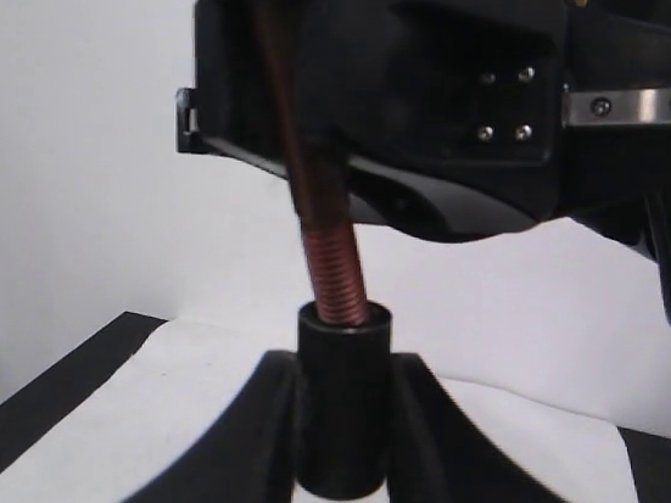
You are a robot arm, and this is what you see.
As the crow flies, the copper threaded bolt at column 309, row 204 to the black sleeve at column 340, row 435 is 4.1 centimetres.
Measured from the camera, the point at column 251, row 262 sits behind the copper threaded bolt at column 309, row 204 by 67.0 centimetres.
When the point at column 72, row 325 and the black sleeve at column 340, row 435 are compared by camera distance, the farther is the point at column 72, row 325.
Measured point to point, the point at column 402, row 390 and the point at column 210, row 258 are 70.0 centimetres apart.
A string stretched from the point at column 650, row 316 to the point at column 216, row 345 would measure 52.3 centimetres.
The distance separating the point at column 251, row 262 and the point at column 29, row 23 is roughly 37.4 centimetres.
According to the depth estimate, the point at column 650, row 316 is 66.9 centimetres from the camera.
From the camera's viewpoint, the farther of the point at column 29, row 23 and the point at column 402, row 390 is the point at column 29, row 23.
